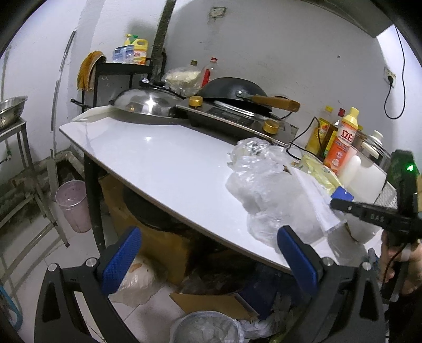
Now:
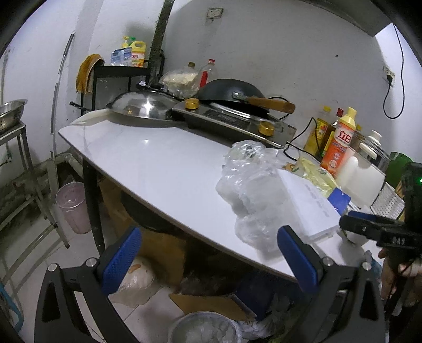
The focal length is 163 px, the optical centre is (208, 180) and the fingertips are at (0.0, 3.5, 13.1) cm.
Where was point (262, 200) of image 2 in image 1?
[275, 196]
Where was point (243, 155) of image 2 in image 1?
[249, 152]
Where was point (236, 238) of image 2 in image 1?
[247, 235]
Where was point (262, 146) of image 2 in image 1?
[267, 143]
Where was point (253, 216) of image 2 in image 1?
[266, 213]
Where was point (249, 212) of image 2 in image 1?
[261, 209]
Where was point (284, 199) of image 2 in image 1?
[296, 196]
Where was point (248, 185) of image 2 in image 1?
[261, 182]
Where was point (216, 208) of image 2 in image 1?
[224, 205]
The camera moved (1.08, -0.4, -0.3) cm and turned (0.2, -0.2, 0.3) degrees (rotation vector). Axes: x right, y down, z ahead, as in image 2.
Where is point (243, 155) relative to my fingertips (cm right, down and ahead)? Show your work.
Match in image 1: (249, 152)
Lens distortion: small
With the camera's turn undone = (249, 152) rotated by (-0.2, 0.2, -0.3) degrees = (249, 152)
Parallax in x = 249 - 243 = 6 px, too small to triangulate
Estimated depth ~ 29.4 cm
Right of the camera ~ 6.5 cm
Down from the camera ~ -4.5 cm
From the fingertips = (right, down, depth) - fingertips = (6.5, -4.5, 29.4) - (0.0, 3.5, 13.1) = (6.5, -8.0, 16.3) cm
Would closing now pinch that exact spot? no
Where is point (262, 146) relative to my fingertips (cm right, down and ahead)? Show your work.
Match in image 1: (267, 143)
Lens distortion: small
With the camera's turn undone = (267, 143) rotated by (-0.2, 0.2, -0.3) degrees = (267, 143)
Parallax in x = 267 - 262 = 5 px, too small to triangulate
Estimated depth ~ 30.2 cm
Right of the camera ~ 10.6 cm
Down from the camera ~ -6.7 cm
From the fingertips = (right, down, depth) - fingertips = (10.6, -6.7, 30.2) - (0.0, 3.5, 13.1) = (10.6, -10.2, 17.1) cm
Would closing now pinch that exact spot? no
